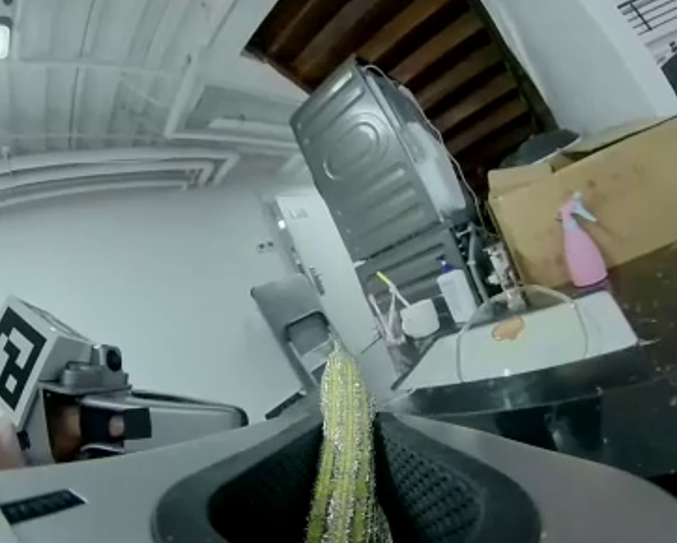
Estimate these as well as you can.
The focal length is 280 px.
- If you measured from the camera, would the point at 266,115 or the point at 599,287 be closer?
1. the point at 599,287 2. the point at 266,115
- 1
- What's the depth to the point at 141,128?
1. 3.51 metres 2. 11.54 metres 3. 6.36 metres 4. 1.93 metres
- 4
- Estimate depth: the point at 459,36.
1. 0.67 metres 2. 0.99 metres 3. 1.48 metres
- 3
- Find the distance between the point at 530,128 and the camera.
1. 13.88 metres 2. 3.90 metres 3. 2.07 metres 4. 7.36 metres
- 3
- I'd like the distance from the camera to the point at 612,384.
1. 0.12 metres 2. 0.23 metres
- 2
- Could you estimate how far the point at 490,32 is from the camera?
1. 0.96 metres 2. 3.18 metres 3. 1.43 metres 4. 2.14 metres
- 3
- Let me check the distance from the point at 490,32 to the point at 530,128.
1. 1.00 metres 2. 1.55 metres 3. 0.42 metres 4. 0.65 metres
- 1
